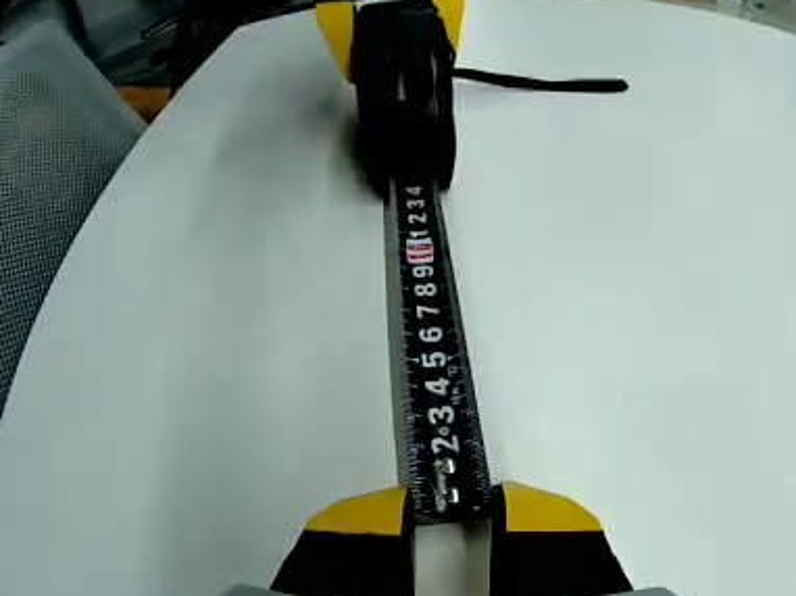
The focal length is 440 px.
Compared to 10 mm, is the tape measure located at (446, 478) wider? -> Yes
the depth at the tape measure located at (446, 478)? -> 119 mm
